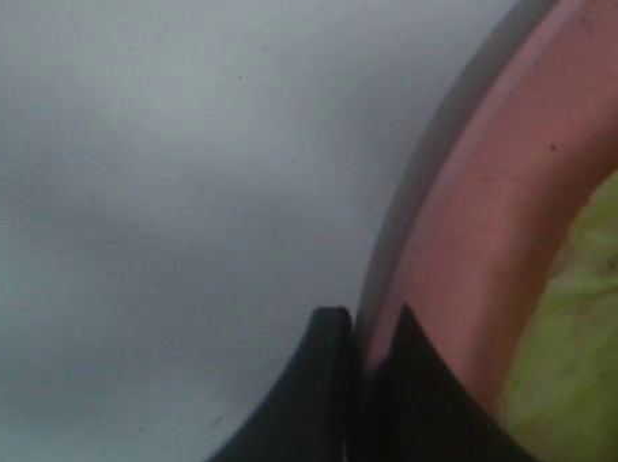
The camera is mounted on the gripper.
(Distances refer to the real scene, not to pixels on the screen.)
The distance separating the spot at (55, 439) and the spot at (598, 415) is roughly 181 millimeters.
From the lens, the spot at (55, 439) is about 239 millimeters away.
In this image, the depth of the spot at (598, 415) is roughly 123 millimeters.
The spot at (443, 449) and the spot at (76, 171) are 164 millimeters apart.
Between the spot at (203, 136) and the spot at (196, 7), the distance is 39 millimeters.
